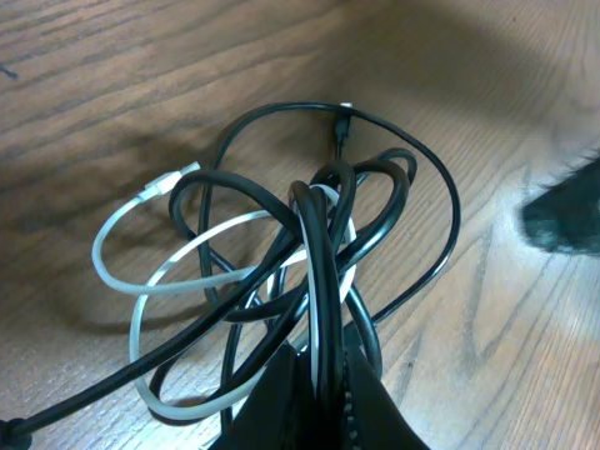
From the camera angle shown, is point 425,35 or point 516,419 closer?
point 516,419

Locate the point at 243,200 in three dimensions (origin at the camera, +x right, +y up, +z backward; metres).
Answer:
(-0.031, 0.014, -0.229)

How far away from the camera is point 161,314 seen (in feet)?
0.65

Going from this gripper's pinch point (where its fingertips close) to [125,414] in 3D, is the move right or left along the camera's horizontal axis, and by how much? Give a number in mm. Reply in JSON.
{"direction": "left", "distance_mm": 80}

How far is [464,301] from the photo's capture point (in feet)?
0.93

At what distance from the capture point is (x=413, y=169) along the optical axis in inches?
11.41

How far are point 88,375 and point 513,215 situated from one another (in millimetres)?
316

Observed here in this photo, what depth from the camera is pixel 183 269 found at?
206 mm

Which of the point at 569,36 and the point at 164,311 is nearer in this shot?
the point at 164,311

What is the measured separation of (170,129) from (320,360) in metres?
0.18

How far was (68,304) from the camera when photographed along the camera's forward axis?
0.18 meters

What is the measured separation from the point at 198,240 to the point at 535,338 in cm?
26.8

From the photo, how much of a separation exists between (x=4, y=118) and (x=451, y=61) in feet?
1.05

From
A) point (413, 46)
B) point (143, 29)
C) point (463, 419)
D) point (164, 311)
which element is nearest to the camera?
point (164, 311)

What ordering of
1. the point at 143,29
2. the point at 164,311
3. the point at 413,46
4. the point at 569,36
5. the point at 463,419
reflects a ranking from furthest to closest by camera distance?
the point at 569,36
the point at 413,46
the point at 463,419
the point at 143,29
the point at 164,311

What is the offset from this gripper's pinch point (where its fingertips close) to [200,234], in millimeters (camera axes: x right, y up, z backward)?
(-53, 29, -111)

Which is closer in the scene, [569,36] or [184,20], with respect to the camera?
[184,20]

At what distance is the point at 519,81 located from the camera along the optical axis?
380mm

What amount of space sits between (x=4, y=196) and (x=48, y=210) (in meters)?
0.02

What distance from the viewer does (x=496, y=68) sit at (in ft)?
1.21

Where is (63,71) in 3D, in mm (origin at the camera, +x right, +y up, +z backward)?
(-116, 75, -204)

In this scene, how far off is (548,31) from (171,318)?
0.48 metres

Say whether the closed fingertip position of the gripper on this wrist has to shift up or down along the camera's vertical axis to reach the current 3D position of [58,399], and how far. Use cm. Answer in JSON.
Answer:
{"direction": "down", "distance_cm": 3.9}

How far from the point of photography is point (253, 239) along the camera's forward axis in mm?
226

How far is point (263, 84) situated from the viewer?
0.25 metres

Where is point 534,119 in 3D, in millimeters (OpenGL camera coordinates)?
(225, 101, -376)

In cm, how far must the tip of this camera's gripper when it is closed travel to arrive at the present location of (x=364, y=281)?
16.0
